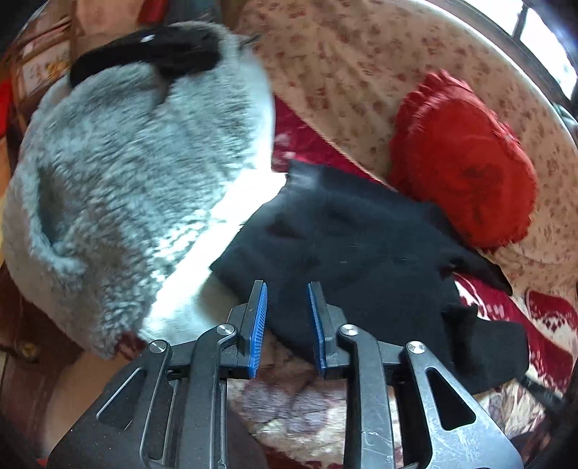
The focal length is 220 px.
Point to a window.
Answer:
[542,40]

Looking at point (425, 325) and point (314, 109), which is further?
point (314, 109)

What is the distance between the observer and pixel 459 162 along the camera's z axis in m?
0.304

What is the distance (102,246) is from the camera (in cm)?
13.0

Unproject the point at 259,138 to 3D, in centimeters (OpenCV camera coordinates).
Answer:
(-3.6, -13.4, 28.2)

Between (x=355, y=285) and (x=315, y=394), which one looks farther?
(x=355, y=285)

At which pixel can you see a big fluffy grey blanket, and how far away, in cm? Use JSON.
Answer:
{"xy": [126, 173], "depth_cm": 13.1}

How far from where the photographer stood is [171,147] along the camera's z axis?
0.167m

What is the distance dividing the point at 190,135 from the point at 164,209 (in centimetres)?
8.2

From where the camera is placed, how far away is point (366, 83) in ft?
1.327

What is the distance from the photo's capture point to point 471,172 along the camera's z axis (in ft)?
0.984

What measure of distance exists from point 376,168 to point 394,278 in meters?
0.339

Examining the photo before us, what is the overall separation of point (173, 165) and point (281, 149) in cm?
20.4

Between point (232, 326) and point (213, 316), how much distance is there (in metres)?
0.106

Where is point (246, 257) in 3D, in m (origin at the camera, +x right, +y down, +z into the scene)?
(-0.034, 0.018, 0.185)

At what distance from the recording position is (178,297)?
172 millimetres

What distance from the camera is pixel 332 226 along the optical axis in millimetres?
245

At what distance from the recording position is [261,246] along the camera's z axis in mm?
197

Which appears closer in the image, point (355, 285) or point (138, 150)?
point (138, 150)

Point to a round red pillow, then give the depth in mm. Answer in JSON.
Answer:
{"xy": [462, 173], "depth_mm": 310}
